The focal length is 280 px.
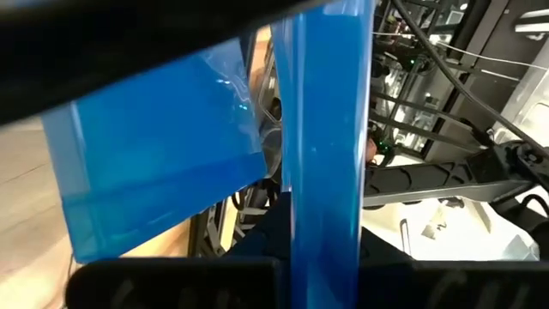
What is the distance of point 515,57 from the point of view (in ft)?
10.129

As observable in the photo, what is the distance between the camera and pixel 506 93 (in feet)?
10.617

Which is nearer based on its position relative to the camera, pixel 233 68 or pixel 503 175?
pixel 233 68

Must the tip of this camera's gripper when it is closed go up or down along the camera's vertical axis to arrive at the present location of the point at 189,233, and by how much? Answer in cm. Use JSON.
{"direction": "down", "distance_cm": 8.6}

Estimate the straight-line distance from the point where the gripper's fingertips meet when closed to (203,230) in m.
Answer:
0.300

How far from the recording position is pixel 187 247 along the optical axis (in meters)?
0.398

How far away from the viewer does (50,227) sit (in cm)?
17.9

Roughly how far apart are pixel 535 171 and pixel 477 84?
12.340ft

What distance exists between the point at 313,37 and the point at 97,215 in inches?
3.43

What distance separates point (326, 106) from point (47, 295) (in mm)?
249

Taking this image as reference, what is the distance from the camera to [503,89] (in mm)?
3232

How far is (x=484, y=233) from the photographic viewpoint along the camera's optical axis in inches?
125.09

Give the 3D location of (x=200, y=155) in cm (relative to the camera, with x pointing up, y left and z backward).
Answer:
(0.1, 3.3, -11.9)

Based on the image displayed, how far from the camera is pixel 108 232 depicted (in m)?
0.092

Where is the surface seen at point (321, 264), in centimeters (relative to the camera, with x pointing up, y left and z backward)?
(-2.1, -0.9, -5.5)

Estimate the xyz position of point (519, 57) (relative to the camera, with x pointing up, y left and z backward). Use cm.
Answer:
(112.0, -271.3, -307.2)

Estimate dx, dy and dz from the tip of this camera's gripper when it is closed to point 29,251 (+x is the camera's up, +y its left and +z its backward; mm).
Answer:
(-40, 164, -62)

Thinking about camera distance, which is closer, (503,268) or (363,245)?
(503,268)

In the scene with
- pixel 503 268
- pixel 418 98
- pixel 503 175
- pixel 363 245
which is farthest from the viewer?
pixel 418 98

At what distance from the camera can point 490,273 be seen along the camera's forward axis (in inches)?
1.37

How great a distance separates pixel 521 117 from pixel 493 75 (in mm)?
561

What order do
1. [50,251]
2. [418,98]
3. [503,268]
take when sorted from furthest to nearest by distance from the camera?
[418,98], [50,251], [503,268]

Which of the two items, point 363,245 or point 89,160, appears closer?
point 363,245

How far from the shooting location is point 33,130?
15.0cm

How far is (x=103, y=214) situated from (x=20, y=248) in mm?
127

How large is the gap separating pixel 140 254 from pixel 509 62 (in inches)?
162.02

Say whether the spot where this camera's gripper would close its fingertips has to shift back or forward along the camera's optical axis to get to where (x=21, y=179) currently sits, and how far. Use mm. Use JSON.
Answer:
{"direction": "forward", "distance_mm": 44}
